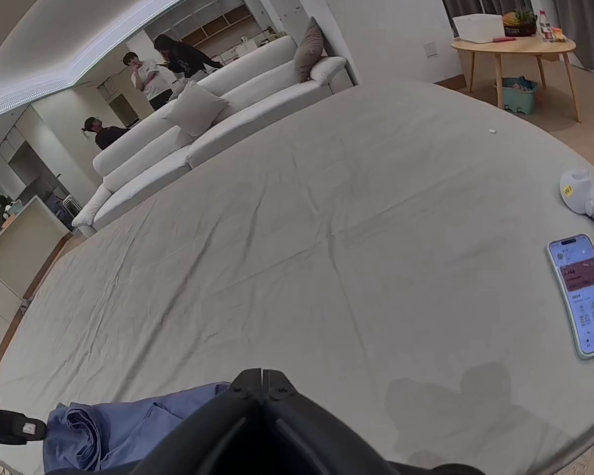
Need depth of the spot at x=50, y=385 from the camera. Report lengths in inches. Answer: 17.9 inches.
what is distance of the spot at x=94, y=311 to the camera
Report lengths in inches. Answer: 23.7 inches.
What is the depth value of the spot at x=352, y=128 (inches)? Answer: 28.3 inches.
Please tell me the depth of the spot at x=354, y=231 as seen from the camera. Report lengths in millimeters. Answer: 439 millimeters.
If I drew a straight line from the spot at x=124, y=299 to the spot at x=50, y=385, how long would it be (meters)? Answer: 0.317 meters.
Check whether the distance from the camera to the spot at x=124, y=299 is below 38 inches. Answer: Yes.
